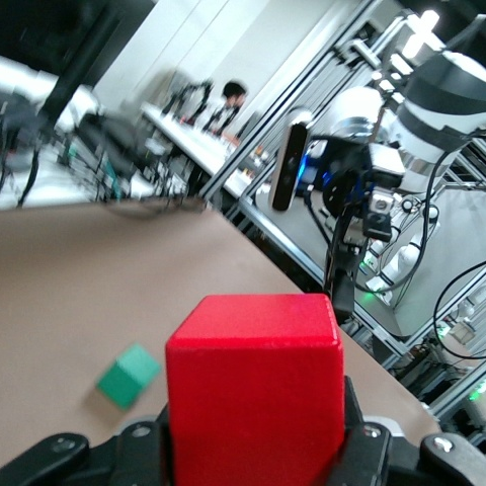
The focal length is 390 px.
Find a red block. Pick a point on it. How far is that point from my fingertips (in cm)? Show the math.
Where the fingertips would meet: pixel (266, 395), depth ≈ 16.4 cm
Red block: pixel (254, 361), depth ≈ 10.8 cm
Forward = object depth - fingertip depth = 10.8 - 16.4 = -5.6 cm
Right of the fingertips ≈ 0.0 cm
Down from the fingertips ≈ -3.1 cm
Distance = sqrt(forward^2 + right^2 + down^2) = sqrt((-5.6)^2 + 0.0^2 + (-3.1)^2) = 6.4 cm
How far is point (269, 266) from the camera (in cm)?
144.6
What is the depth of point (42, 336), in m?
0.50
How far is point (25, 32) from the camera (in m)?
0.78
